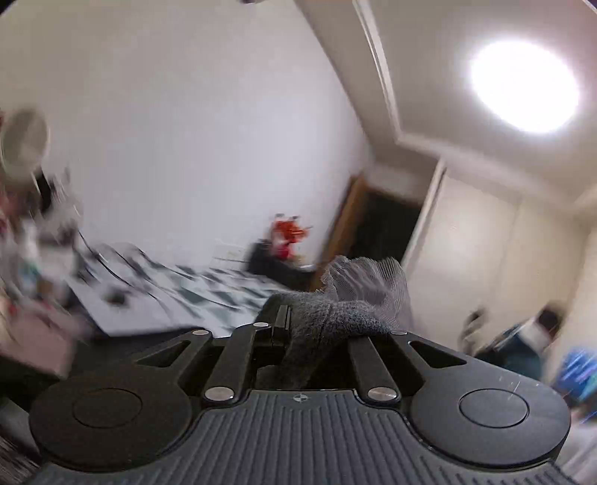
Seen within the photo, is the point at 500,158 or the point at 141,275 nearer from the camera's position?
the point at 141,275

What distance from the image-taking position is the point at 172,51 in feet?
2.82

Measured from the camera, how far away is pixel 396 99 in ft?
6.91

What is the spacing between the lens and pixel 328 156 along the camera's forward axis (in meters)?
2.22

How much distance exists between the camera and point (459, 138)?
2192mm

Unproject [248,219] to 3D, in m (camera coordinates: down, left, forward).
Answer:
(-0.162, 0.312, 1.679)

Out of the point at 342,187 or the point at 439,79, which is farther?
the point at 342,187

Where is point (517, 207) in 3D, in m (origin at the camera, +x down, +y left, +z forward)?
(-0.379, -2.145, 2.105)

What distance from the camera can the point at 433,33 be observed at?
1237 mm

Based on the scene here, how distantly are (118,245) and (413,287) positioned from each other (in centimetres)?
237.5

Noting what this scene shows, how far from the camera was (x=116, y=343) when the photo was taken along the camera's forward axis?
1.750 ft

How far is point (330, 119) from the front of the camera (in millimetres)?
2070

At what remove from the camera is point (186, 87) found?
1003mm

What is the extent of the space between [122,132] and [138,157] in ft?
0.45

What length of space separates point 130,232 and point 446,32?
2091 mm

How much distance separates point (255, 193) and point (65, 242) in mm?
1131

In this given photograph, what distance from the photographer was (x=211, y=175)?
1.32m

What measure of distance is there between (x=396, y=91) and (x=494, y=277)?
190.8cm

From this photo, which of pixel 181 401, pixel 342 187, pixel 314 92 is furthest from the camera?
pixel 342 187

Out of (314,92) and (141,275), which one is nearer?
(141,275)

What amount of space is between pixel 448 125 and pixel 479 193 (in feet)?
2.42

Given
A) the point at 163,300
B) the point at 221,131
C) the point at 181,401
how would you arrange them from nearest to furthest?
the point at 181,401 < the point at 163,300 < the point at 221,131

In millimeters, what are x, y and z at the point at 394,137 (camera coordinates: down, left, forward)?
(-1119, -977, 2588)
